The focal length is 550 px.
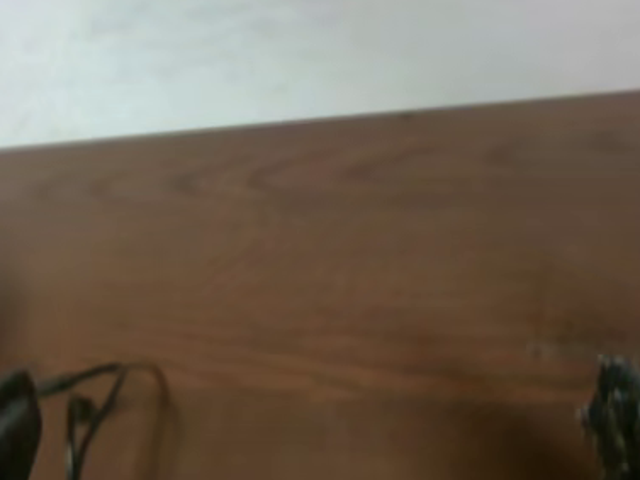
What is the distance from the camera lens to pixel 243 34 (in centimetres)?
57.8

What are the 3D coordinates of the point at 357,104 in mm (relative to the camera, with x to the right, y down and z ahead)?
(41, -152, 613)

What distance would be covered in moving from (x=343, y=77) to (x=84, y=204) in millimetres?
321

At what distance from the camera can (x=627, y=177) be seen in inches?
17.78

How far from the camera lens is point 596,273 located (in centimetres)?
39.2

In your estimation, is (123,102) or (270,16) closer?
(270,16)

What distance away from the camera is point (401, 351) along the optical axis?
382mm

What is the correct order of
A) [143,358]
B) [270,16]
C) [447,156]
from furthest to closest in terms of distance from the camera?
[270,16], [447,156], [143,358]

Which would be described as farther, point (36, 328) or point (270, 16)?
point (270, 16)

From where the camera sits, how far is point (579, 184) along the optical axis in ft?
1.501

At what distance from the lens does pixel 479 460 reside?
0.319 meters

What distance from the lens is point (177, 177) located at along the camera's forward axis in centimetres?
60.6

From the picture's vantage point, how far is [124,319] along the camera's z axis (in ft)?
1.519

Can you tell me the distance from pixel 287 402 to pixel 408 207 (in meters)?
0.203

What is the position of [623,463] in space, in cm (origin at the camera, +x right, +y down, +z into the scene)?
(4.6, 3.4, 8.6)

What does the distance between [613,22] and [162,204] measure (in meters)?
0.471

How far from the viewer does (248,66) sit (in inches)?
23.75

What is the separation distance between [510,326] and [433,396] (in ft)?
0.240

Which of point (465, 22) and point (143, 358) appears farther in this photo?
point (465, 22)

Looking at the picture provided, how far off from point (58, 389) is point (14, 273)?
179 mm

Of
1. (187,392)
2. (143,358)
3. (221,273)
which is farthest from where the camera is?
(221,273)

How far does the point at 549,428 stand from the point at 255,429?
7.08 inches

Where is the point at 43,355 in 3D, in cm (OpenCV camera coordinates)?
(-23.1, 9.6, 45.5)
